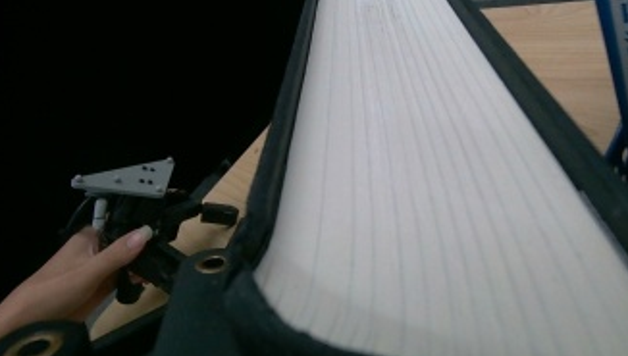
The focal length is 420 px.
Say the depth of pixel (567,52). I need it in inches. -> Maybe 15.4 inches.
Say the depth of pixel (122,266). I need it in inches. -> Maybe 15.8 inches.
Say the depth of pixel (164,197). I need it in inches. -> Maybe 17.6 inches.
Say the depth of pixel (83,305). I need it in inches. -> Maybe 15.7 inches.
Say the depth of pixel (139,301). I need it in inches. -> Maybe 19.8 inches.
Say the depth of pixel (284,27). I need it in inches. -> Maybe 65.6 inches.
